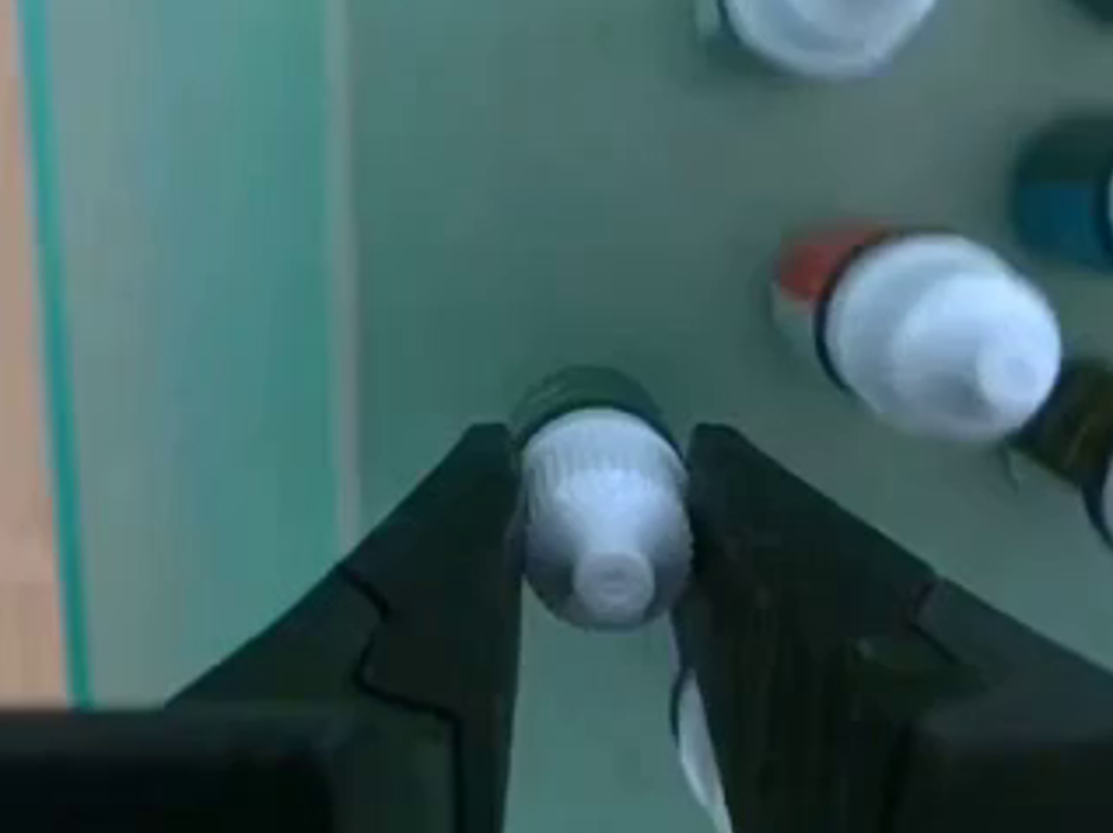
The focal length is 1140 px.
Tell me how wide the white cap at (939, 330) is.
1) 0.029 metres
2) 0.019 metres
2
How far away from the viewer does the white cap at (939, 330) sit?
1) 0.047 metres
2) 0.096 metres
2
